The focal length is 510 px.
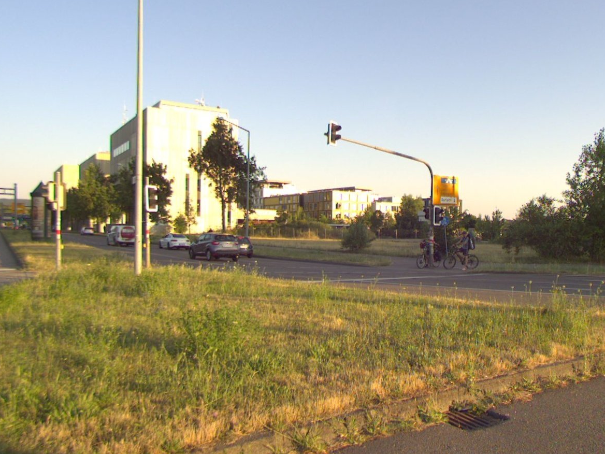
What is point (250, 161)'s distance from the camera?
46.1 m

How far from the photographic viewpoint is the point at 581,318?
22.8ft

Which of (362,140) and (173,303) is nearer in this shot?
(173,303)

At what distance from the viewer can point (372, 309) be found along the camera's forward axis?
8.43 meters

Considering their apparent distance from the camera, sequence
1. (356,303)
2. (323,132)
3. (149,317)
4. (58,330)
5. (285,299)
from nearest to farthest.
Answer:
(58,330) < (149,317) < (356,303) < (285,299) < (323,132)

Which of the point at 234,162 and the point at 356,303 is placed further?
the point at 234,162

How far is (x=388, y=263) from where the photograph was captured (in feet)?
92.8

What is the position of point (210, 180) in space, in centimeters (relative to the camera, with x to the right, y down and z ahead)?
(-813, -404, 4776)

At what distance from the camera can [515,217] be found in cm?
3202

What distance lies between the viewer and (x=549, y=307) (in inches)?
322

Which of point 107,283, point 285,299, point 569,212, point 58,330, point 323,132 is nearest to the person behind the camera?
point 58,330

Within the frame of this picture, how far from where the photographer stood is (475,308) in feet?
28.6

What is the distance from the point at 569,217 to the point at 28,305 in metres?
28.8

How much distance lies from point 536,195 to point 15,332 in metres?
29.8

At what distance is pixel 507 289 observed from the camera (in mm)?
14012

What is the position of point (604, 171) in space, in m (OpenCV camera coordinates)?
(17.70, -3.15, 28.25)

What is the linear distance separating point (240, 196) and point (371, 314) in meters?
40.0

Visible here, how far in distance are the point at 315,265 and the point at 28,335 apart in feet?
66.3

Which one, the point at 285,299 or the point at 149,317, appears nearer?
the point at 149,317

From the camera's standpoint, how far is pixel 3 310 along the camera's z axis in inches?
334

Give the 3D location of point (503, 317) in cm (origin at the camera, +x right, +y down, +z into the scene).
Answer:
(303, 133, 745)

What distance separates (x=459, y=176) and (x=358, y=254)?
981 centimetres

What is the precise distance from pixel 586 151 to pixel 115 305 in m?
29.8
